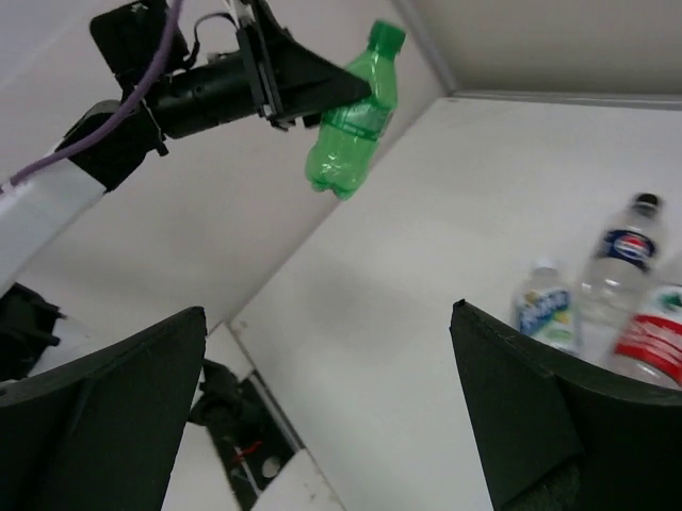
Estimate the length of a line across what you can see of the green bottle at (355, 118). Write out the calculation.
Actual size ~ 15.2 cm
Opposite edges: (325, 189), (397, 26)
Size in pixels = sqrt((397 - 325)**2 + (189 - 26)**2) = 178 px
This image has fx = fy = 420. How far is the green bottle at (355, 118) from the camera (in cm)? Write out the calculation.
Depth = focal length * actual size / size in pixels = 420 * 15.2 / 178 = 35.9 cm
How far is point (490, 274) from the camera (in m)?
0.592
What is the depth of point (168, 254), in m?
0.810
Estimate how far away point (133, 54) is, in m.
0.358
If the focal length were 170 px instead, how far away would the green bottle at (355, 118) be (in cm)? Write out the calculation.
Depth = focal length * actual size / size in pixels = 170 * 15.2 / 178 = 14.5 cm
